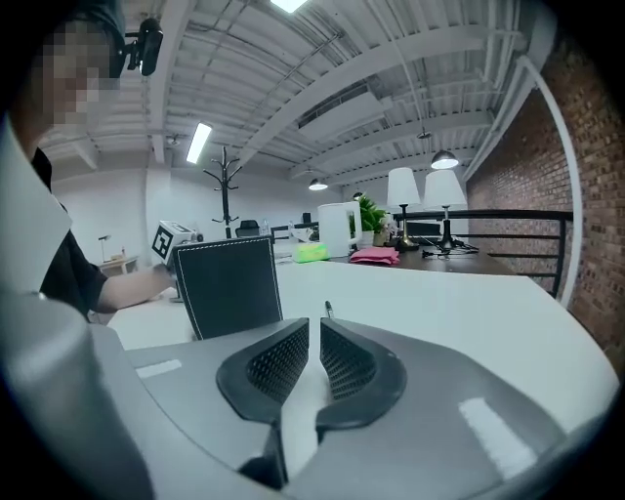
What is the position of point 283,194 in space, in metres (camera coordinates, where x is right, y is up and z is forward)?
(-0.936, 1.604, 4.321)

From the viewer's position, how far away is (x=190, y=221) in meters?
2.791

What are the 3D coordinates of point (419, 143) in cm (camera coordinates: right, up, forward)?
(283.6, 281.3, 298.3)

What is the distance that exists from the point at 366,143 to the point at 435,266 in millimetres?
3702

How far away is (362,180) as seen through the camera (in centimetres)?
498.2

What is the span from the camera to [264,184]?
3.911 m

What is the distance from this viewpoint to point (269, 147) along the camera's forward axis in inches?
124.88

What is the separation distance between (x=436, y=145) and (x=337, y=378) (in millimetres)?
5324

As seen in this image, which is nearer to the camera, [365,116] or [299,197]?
[365,116]

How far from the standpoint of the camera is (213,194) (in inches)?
122.24

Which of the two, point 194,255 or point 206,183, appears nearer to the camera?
point 194,255

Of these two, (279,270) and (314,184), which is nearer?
(279,270)

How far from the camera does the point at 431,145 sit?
118.12 inches

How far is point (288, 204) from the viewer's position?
4429 millimetres

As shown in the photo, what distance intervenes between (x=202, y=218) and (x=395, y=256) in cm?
391.3

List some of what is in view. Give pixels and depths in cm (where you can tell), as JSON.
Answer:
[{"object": "brick wall", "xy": [586, 195]}, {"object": "green packet", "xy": [312, 253], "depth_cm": 54.9}, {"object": "pink cloth", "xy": [374, 257], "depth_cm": 47.1}, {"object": "white jug", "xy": [337, 230], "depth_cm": 61.9}, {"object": "white tabletop", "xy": [439, 303], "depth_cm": 18.9}, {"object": "black stitched pen holder", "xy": [229, 288], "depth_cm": 12.3}]

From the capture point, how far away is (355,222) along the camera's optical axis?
596 mm

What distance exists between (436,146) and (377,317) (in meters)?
5.281
